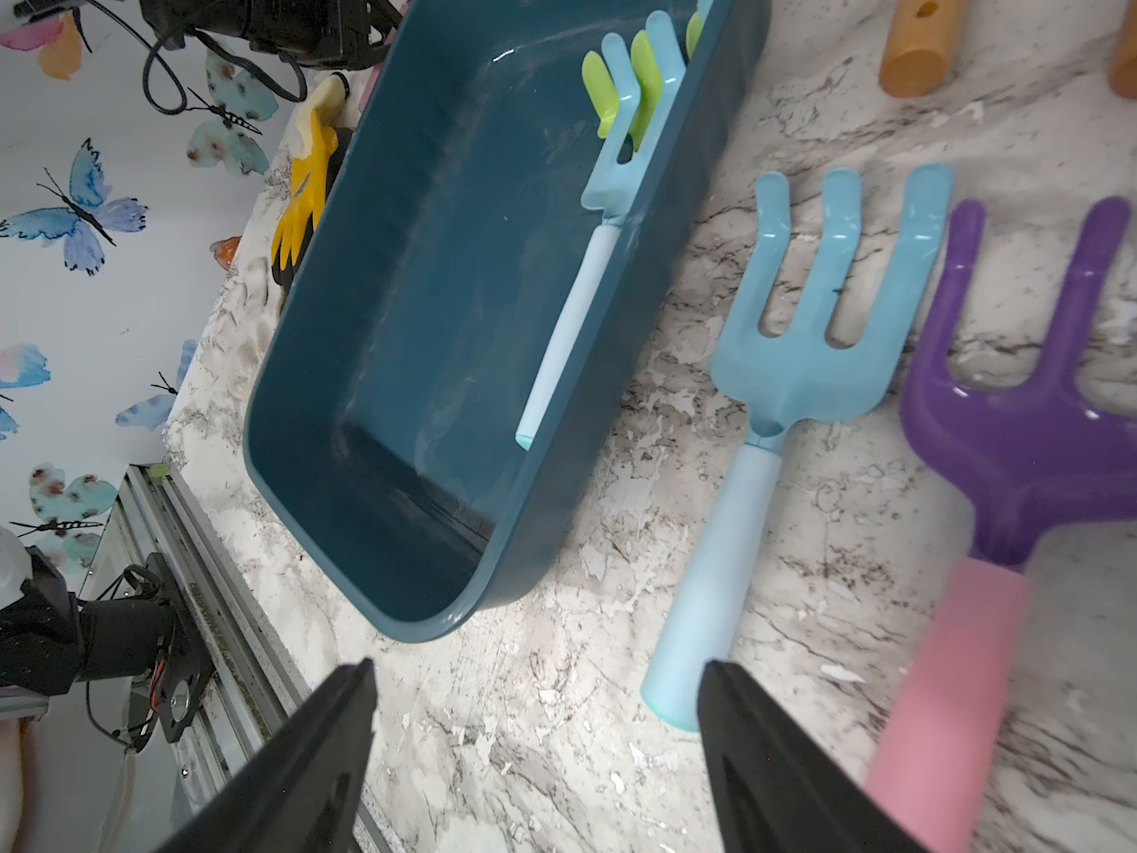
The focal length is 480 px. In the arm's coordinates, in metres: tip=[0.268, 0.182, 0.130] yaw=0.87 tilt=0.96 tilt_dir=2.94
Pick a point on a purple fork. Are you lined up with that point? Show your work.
Purple fork: pixel (1047, 444)
Spot straight below the gripper: (685, 654)
Offset right in the picture ≈ 0.113 m
Offset up in the picture ≈ 0.060 m
Picture right, in the arm's axes = (cos(yaw), sin(yaw)) = (cos(0.87), sin(0.87)) = (0.645, 0.764)
Picture up, in the arm's axes = (-sin(yaw), cos(yaw)) = (-0.764, 0.645)
Move = offset right × picture right + offset up × picture up = 0.113 × (0.645, 0.764) + 0.060 × (-0.764, 0.645) = (0.027, 0.125) m
New position = tip + move = (0.268, 0.182) + (0.027, 0.125) = (0.295, 0.307) m
Distance to move = √(0.027² + 0.125²) = 0.128 m
Lined up (within 0.02 m)? 0.128 ≥ 0.02, so no
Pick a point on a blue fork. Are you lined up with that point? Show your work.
Blue fork: pixel (797, 367)
Spot straight below the gripper: (685, 654)
Offset right in the picture ≈ 0.052 m
Offset up in the picture ≈ 0.100 m
Picture right, in the arm's axes = (cos(yaw), sin(yaw)) = (cos(0.87), sin(0.87)) = (0.645, 0.764)
Picture up, in the arm's axes = (-sin(yaw), cos(yaw)) = (-0.764, 0.645)
Move = offset right × picture right + offset up × picture up = 0.052 × (0.645, 0.764) + 0.100 × (-0.764, 0.645) = (-0.043, 0.104) m
New position = tip + move = (0.268, 0.182) + (-0.043, 0.104) = (0.225, 0.286) m
Distance to move = √((-0.043)² + 0.104²) = 0.113 m
Lined up (within 0.02 m)? 0.113 ≥ 0.02, so no
